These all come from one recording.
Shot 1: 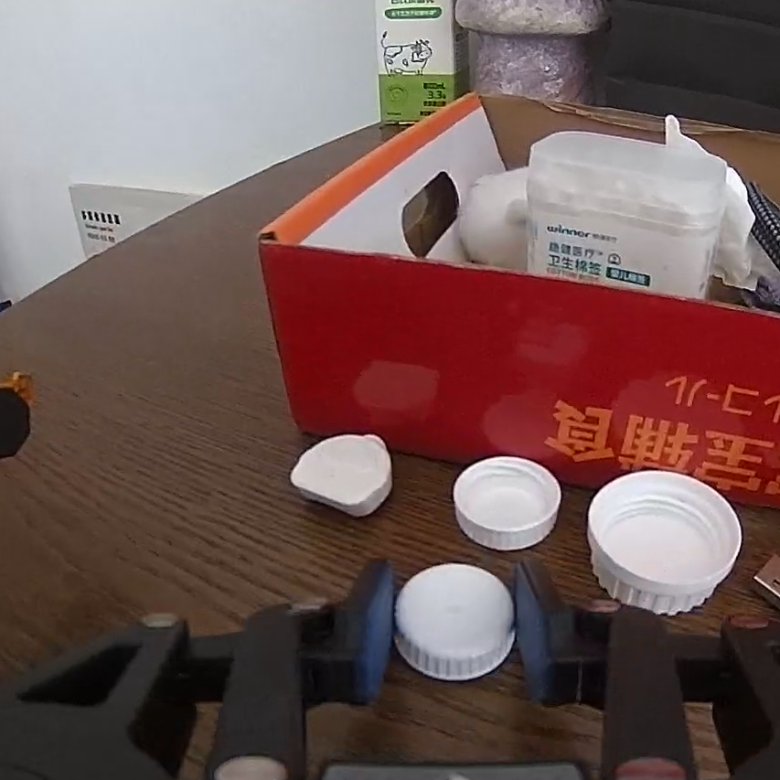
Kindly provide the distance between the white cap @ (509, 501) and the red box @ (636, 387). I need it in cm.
Somewhere around 4.8 centimetres.
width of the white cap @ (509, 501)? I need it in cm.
Around 3.0 centimetres, I'd say.
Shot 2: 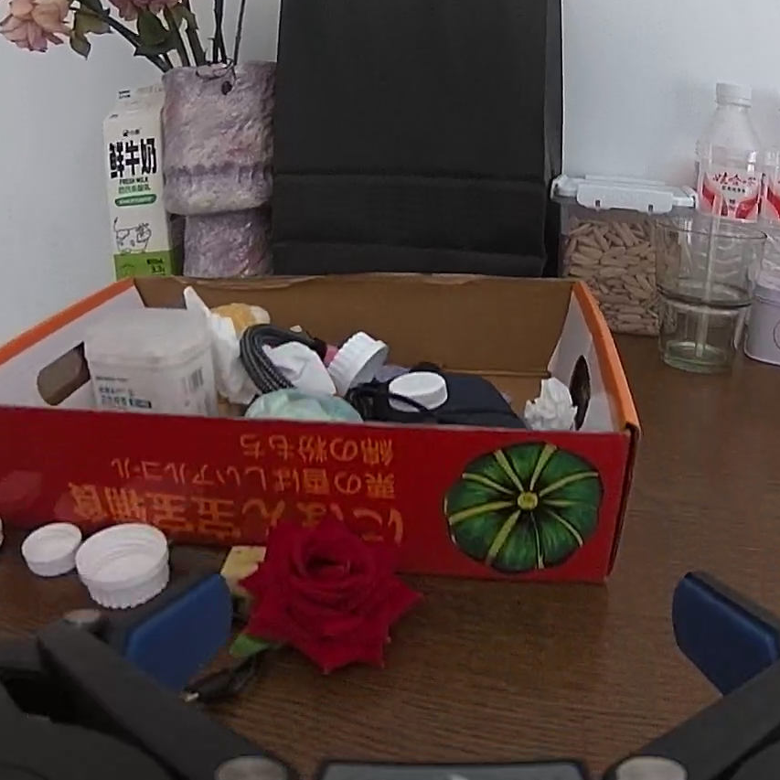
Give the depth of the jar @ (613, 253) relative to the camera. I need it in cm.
54.4 centimetres.
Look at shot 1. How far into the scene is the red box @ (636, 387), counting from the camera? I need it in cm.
It's 17.4 centimetres away.
